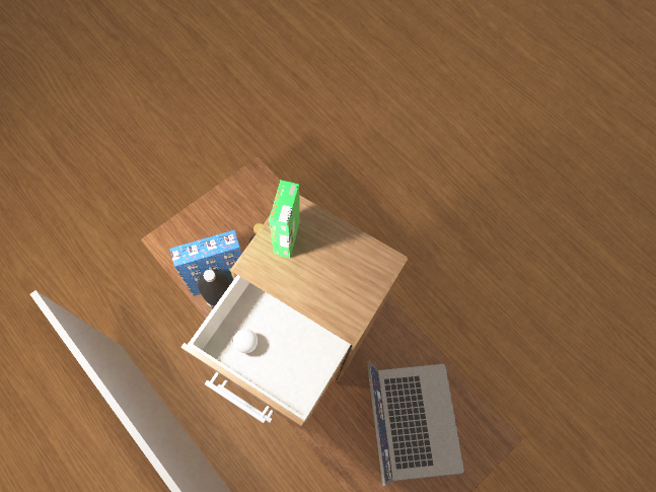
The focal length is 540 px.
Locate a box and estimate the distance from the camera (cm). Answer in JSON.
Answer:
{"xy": [206, 258], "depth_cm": 150.8}

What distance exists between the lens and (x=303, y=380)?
1256mm

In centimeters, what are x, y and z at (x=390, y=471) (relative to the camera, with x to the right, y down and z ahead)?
(18.1, 64.8, 153.8)

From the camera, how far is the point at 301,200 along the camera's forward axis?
128.2cm

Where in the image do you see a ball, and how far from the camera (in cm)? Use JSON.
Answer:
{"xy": [245, 341], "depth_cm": 122.8}

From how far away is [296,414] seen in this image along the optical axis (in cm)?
112.9

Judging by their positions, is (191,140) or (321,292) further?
(191,140)

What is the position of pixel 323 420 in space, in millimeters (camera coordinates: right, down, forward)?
(-13, 531, 1626)

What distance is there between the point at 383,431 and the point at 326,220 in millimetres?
670

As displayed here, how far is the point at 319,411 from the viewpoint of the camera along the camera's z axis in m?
1.636

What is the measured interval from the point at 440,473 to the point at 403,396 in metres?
0.242

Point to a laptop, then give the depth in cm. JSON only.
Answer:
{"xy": [415, 422], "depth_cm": 162.4}

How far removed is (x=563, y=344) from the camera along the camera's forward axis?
2.511 meters

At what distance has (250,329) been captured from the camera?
1.296 m

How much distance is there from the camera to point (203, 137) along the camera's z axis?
2.836 m

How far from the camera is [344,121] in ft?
9.561

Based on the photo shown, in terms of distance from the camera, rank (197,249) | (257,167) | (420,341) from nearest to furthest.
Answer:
(197,249)
(420,341)
(257,167)

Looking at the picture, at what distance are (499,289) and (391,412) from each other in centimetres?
118.9

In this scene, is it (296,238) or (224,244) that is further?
(224,244)

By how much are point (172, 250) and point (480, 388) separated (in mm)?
1573
